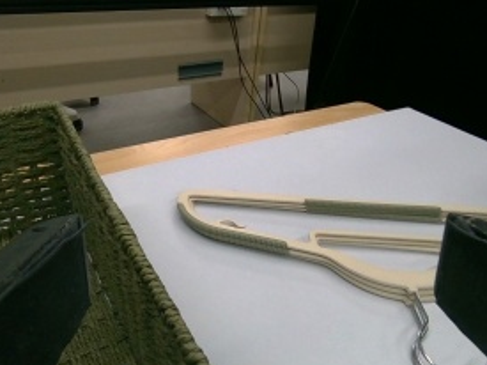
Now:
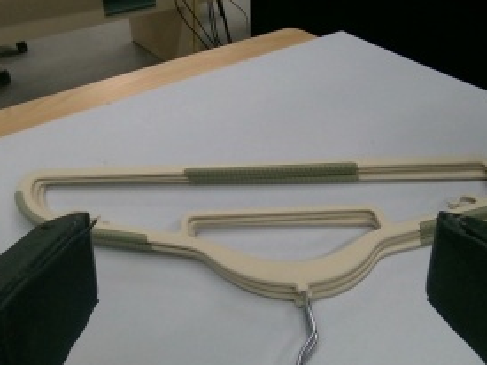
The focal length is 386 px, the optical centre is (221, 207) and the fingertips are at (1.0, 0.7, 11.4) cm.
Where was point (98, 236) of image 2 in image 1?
[247, 239]
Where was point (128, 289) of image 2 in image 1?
[273, 280]
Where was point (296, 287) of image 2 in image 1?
[408, 289]
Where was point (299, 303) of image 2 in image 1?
[408, 303]
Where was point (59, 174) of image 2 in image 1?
[206, 194]
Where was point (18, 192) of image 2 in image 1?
[179, 204]
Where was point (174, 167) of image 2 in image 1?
[294, 197]
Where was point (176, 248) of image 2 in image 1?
[308, 254]
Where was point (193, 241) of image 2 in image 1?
[322, 250]
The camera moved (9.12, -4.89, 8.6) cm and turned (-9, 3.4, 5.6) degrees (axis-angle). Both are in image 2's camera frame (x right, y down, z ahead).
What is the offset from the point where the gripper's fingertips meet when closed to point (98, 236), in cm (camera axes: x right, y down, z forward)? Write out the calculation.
Match in image 1: (247, 239)
Lens distortion: small
With the camera's turn undone = (247, 239) rotated by (9, -3.4, -5.6) degrees = (224, 177)
Disparity in x = 224 - 98 = 126 px
Pixels from centre = 224 - 221 = 3 px
Depth = (focal length · move right - pixels from centre · move ahead) / disparity = (386 · 9.12 - 3 · 8.6) / 126 = (3520.32 - 25.8) / 126 = 3494.52 / 126 = 27.7 cm
Right of the camera = (x - centre x) · depth / focal length = (98 - 221) · 27.7 / 386 = -8.8 cm
Down from the camera = (y - centre y) · depth / focal length = (236 - 207) · 27.7 / 386 = 2.1 cm
From the fingertips = (right, down, depth) - fingertips = (-8.8, 2.1, 27.7) - (1.0, 0.7, 11.4) = (-9.8, 1.4, 16.3) cm
Would the fingertips close on that exact spot? no
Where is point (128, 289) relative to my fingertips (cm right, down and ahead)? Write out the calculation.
Match in image 1: (273, 280)
Lens distortion: small
With the camera's turn undone = (273, 280) rotated by (9, -3.4, -5.6) degrees = (253, 214)
Disparity in x = 253 - 128 = 125 px
Pixels from centre = 253 - 221 = 32 px
Depth = (focal length · move right - pixels from centre · move ahead) / disparity = (386 · 9.12 - 32 · 8.6) / 125 = (3520.32 - 275.2) / 125 = 3245.12 / 125 = 26.0 cm
Right of the camera = (x - centre x) · depth / focal length = (128 - 221) · 26.0 / 386 = -6.3 cm
Down from the camera = (y - centre y) · depth / focal length = (289 - 207) · 26.0 / 386 = 5.5 cm
From the fingertips = (right, down, depth) - fingertips = (-6.3, 5.5, 26.0) - (1.0, 0.7, 11.4) = (-7.3, 4.8, 14.6) cm
Would the fingertips close on that exact spot? no
